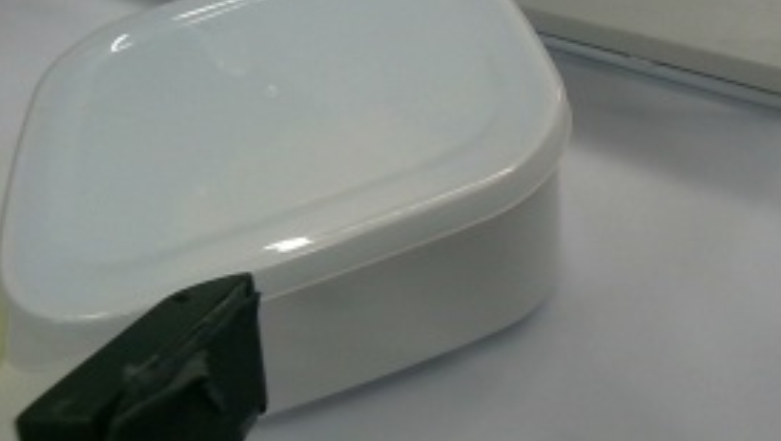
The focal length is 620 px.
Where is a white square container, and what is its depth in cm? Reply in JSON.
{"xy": [298, 130], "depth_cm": 14.0}
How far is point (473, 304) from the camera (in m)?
0.156
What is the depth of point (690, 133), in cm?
20.9
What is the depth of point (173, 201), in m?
0.131
